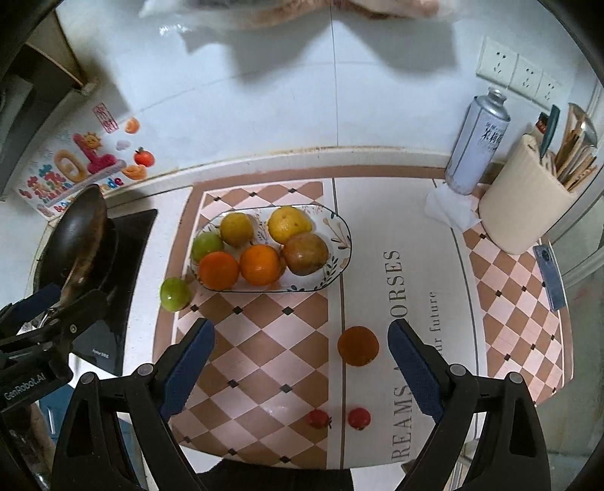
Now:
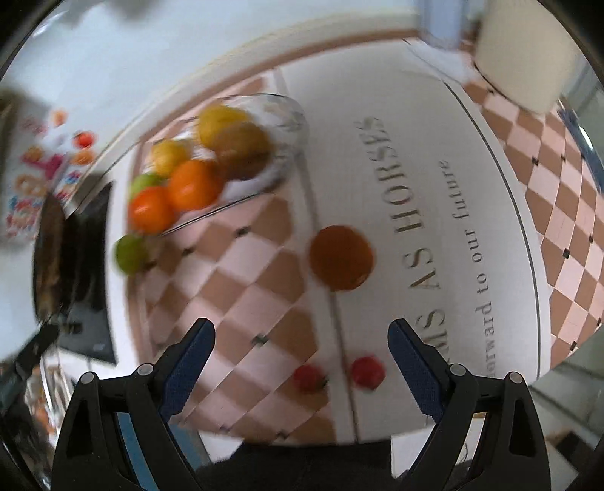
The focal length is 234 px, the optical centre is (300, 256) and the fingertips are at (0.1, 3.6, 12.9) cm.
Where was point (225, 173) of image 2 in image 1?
[284, 263]
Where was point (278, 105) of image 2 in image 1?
[336, 223]
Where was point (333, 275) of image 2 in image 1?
[350, 356]
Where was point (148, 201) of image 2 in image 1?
[224, 266]
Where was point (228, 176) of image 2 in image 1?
[285, 266]
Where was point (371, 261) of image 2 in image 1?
[375, 351]
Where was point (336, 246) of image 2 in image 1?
[360, 339]
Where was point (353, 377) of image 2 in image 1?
[348, 421]
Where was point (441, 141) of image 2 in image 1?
[435, 277]
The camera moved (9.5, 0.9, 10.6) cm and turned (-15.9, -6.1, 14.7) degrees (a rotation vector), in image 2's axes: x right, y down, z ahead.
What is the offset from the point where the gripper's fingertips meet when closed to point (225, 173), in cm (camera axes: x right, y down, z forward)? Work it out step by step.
Same point in image 1: (284, 263)
Lens distortion: too large to triangulate
Depth ≈ 22.2 cm
Right of the camera ≈ -7.7 cm
Down from the camera ≈ -8.6 cm
From the fingertips = (right, down, depth) − fingertips = (-7.7, -8.6, 22.2) − (0.1, 3.6, 12.9) = (-7.8, -12.2, 9.3) cm
Between the fingers? no
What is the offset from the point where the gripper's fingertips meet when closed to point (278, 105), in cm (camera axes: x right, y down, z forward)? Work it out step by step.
Same point in image 1: (336, 223)
Lens distortion: noticeable, but triangulation still works here
Corrected for the turn = (336, 223) rotated by (15.9, 6.1, -14.7) degrees = (347, 139)
Shift in x = 347 − 278 = 69 px
Pixels from centre = 347 − 300 = 47 px
Depth = (focal length × move right − pixels from centre × move ahead) ÷ shift = (234 × 9.5 − 47 × 10.6) ÷ 69 = (2223 − 498.2) ÷ 69 = 1724.8 ÷ 69 = 25.0 cm
Right of the camera ≈ -2.8 cm
Down from the camera ≈ -19.1 cm
From the fingertips = (right, down, depth) − fingertips = (-2.8, -19.1, 25.0) − (0.1, 3.6, 12.9) = (-2.9, -22.7, 12.1) cm
Between the fingers? no
